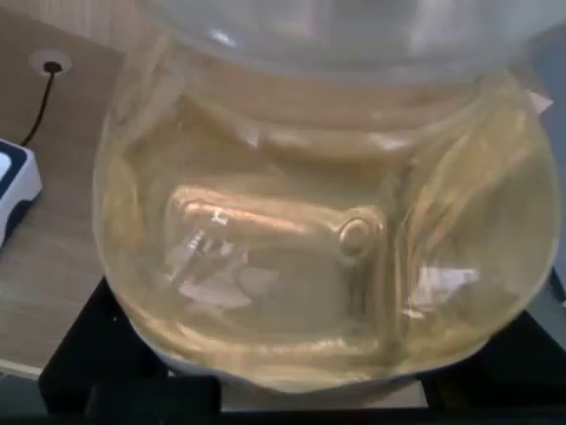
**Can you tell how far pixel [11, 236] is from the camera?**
36.2cm

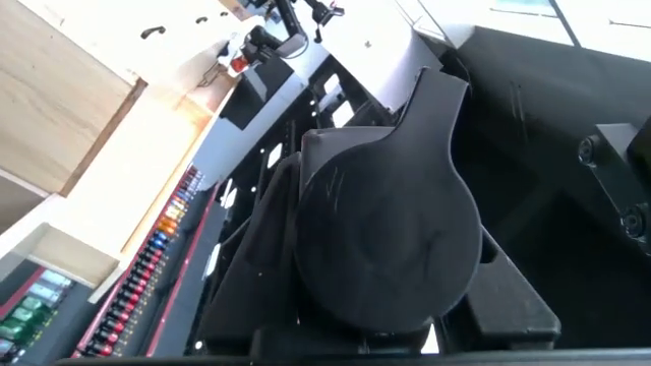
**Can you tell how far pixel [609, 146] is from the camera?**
19.8cm

